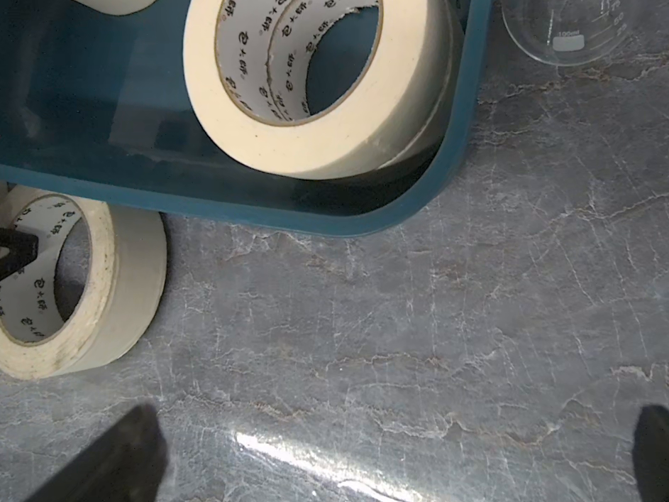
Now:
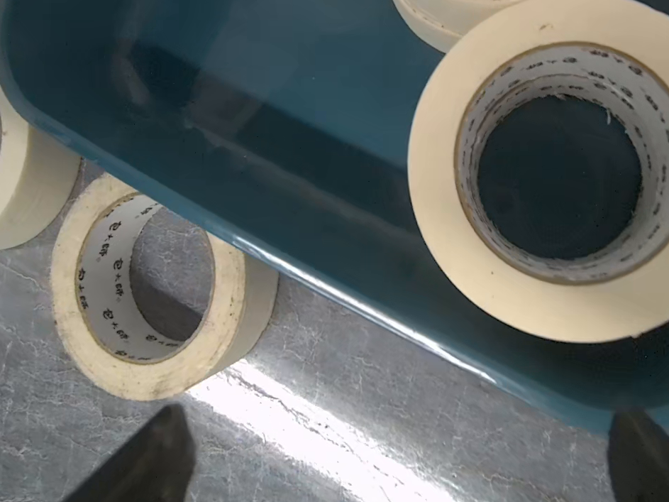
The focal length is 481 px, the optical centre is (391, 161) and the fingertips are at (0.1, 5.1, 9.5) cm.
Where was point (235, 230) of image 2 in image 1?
[92, 185]
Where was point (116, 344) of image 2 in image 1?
[28, 338]
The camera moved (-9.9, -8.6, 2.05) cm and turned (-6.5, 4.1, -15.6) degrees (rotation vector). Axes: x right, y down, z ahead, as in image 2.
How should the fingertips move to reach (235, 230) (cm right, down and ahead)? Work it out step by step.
Match in image 1: (92, 185)
Lens distortion: small
Without the rotation = (92, 185) rotated by (6.5, -4.1, 15.6) degrees = (51, 40)
Disparity in y = 40 - 230 = -190 px
Pixels from centre = 40 - 161 = -121 px
Depth = (focal length * move down - pixels from centre * move ahead) / disparity = (481 * (-8.6) - (-121) * 2.05) / (-190) = (-4136.6 - (-248.05)) / (-190) = -3888.55 / (-190) = 20.5 cm
Right of the camera ~ -6.7 cm
Down from the camera ~ 2.7 cm
Offset = (right, down, depth) - fingertips = (-6.7, 2.7, 20.5) - (0.1, 5.1, 9.5) = (-6.8, -2.4, 11.0) cm
Between the fingers? no
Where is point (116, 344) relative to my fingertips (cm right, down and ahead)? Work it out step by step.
Match in image 1: (28, 338)
Lens distortion: small
Without the rotation = (28, 338) rotated by (6.5, -4.1, 15.6) degrees = (-48, 177)
Disparity in y = 177 - 344 = -167 px
Pixels from centre = 177 - 161 = 16 px
Depth = (focal length * move down - pixels from centre * move ahead) / disparity = (481 * (-8.6) - 16 * 2.05) / (-167) = (-4136.6 - 32.8) / (-167) = -4169.4 / (-167) = 25.0 cm
Right of the camera ~ -14.4 cm
Down from the camera ~ 8.9 cm
Offset = (right, down, depth) - fingertips = (-14.4, 8.9, 25.0) - (0.1, 5.1, 9.5) = (-14.5, 3.8, 15.5) cm
Between the fingers? no
